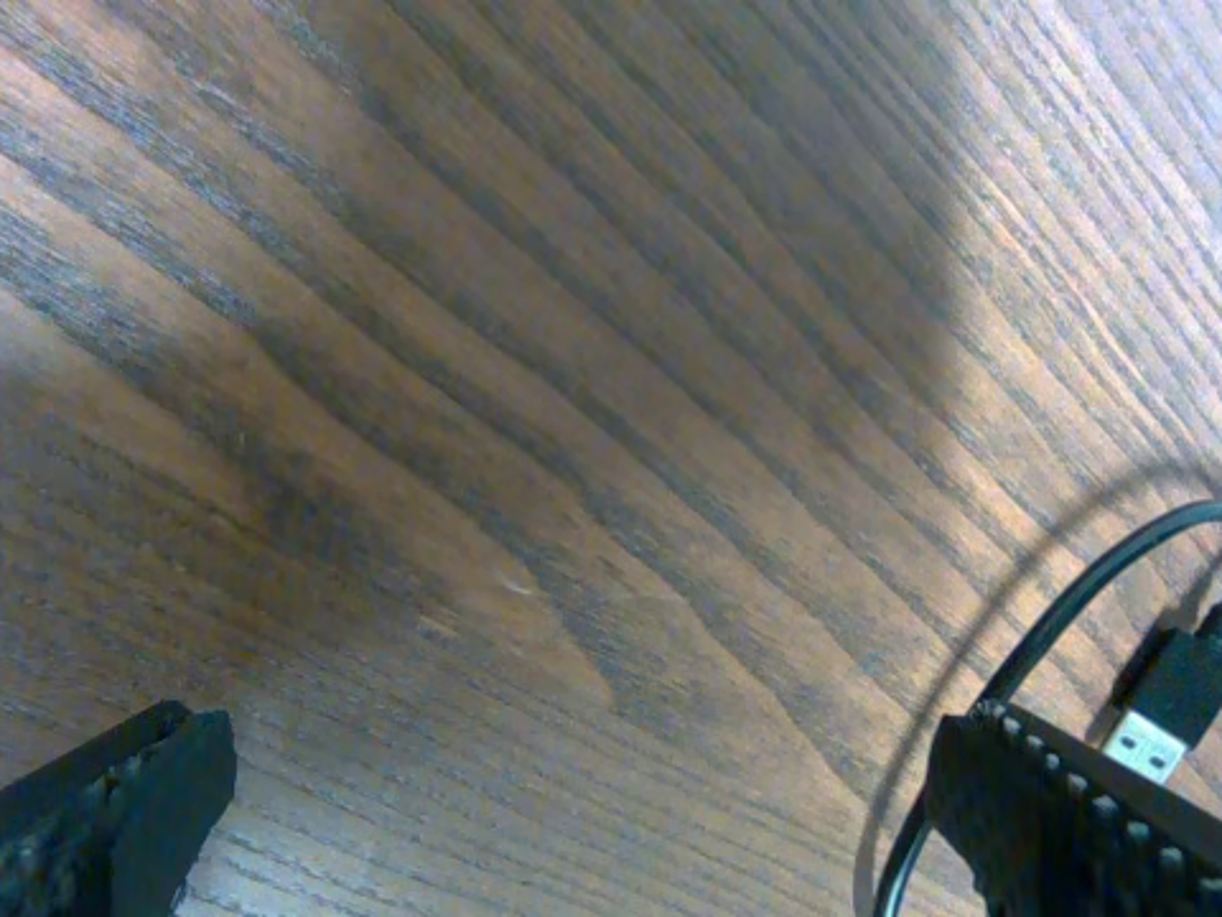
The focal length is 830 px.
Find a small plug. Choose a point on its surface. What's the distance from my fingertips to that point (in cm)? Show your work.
Where the fingertips would meet: at (581, 751), depth: about 9.5 cm
Small plug: at (1179, 686), depth: about 17.5 cm
Forward = object depth - fingertip depth = 17.5 - 9.5 = 8.0 cm
Right of the fingertips: about 12.7 cm
Down from the fingertips: about 1.5 cm
Distance = sqrt(forward^2 + right^2 + down^2) = sqrt(8.0^2 + 12.7^2 + 1.5^2) = 15.1 cm
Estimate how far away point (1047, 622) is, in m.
0.163
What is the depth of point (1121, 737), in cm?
17.5
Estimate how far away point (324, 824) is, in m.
0.114
